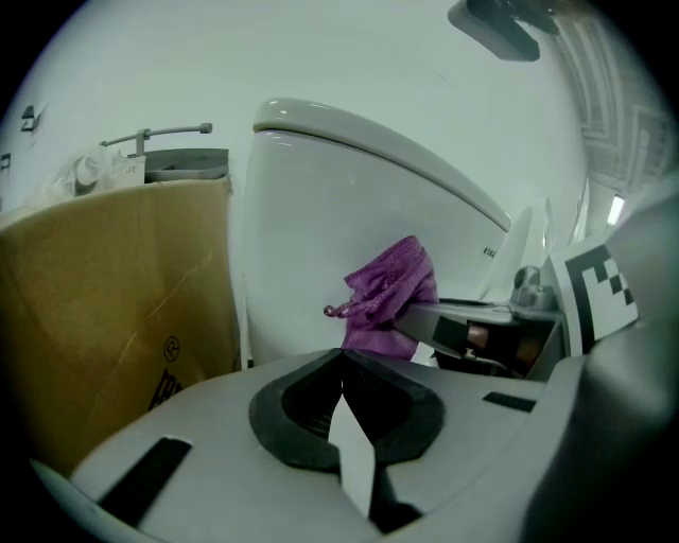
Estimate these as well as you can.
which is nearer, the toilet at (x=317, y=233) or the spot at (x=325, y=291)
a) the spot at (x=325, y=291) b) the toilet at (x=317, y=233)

b

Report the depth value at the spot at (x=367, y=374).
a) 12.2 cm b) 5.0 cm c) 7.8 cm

c

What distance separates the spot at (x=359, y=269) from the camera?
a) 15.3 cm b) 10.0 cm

a

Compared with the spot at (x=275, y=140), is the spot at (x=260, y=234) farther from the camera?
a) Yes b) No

a

